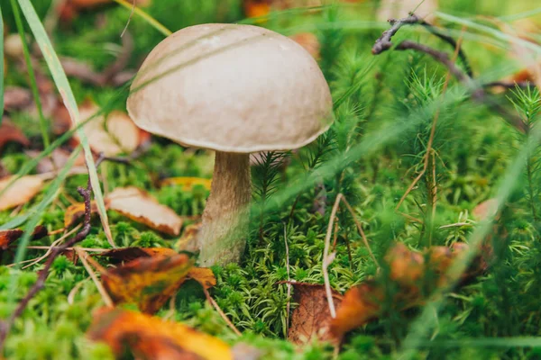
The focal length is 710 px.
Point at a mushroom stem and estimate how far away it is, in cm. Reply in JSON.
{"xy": [226, 211], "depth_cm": 30.4}
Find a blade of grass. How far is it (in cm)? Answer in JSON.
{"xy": [37, 220], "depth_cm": 27.0}
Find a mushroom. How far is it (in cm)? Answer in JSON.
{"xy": [230, 112], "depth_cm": 24.8}
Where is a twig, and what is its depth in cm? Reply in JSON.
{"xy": [329, 257], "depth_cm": 26.6}
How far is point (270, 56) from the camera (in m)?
0.258
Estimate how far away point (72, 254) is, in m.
0.287
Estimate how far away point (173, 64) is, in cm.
25.8
